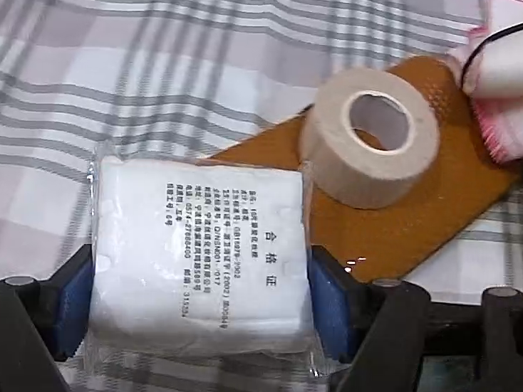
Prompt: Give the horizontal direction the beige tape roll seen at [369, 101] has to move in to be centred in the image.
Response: left

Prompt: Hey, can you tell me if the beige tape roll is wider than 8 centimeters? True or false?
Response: false

